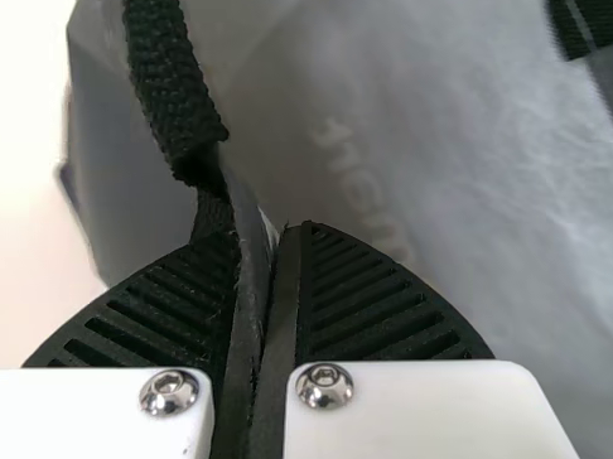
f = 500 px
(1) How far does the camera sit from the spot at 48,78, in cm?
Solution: Roughly 44.2 centimeters from the viewpoint.
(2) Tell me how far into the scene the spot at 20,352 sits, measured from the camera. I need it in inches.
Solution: Around 15.4 inches.
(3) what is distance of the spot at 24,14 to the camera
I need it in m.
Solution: About 0.442 meters from the camera.
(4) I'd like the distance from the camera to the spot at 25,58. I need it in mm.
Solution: Around 435 millimeters.
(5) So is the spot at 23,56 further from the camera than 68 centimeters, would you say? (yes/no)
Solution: No.
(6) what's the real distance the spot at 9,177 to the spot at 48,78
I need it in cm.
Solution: My estimate is 9.9 centimeters.
